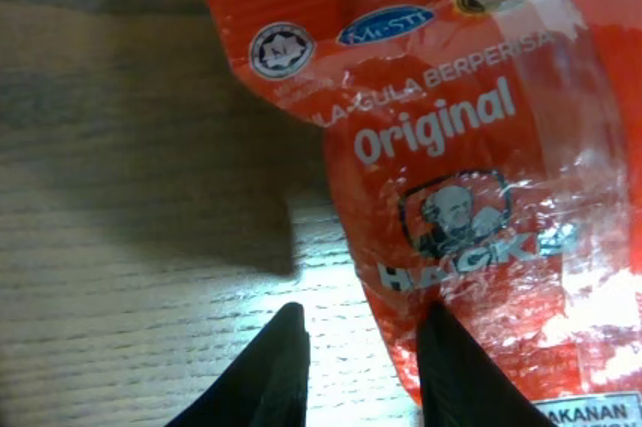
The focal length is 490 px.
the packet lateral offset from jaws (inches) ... right 1.2
